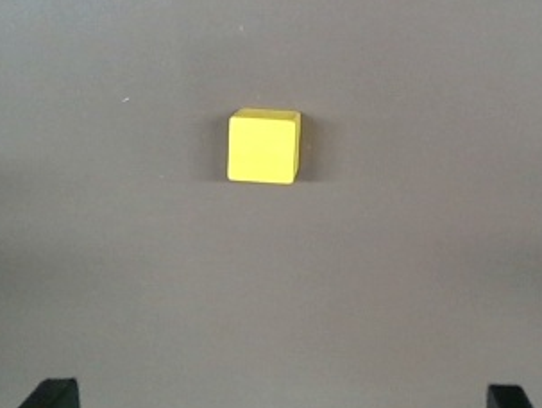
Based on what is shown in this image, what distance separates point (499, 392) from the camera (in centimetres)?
17.2

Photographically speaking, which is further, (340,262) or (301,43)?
(340,262)

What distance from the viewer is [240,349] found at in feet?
2.051

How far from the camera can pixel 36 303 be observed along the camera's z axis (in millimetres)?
636

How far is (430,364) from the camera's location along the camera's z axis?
60.7 centimetres

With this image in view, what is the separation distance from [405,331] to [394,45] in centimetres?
24.6

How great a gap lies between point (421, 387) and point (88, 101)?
14.80 inches

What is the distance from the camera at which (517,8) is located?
51.4 cm

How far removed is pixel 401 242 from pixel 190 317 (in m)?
0.195

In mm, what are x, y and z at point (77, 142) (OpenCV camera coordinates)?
(-159, -52, 589)

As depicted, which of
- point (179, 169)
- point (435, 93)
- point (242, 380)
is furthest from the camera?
point (242, 380)

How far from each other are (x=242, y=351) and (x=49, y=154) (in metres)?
0.236

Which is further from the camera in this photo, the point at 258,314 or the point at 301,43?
the point at 258,314

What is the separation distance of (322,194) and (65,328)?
0.261 metres

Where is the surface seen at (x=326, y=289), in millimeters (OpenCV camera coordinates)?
(49, 72, 599)

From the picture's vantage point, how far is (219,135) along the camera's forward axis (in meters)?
0.573

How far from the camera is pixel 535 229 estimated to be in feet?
1.842

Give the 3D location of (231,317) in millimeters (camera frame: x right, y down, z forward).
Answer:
(-33, 98, 617)

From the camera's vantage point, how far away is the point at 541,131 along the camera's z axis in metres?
0.538

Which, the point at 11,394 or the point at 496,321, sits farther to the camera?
the point at 11,394

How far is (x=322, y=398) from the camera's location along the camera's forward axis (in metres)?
0.629

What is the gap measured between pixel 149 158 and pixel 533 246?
329 mm

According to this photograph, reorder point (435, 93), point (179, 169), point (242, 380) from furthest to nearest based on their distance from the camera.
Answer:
point (242, 380)
point (179, 169)
point (435, 93)
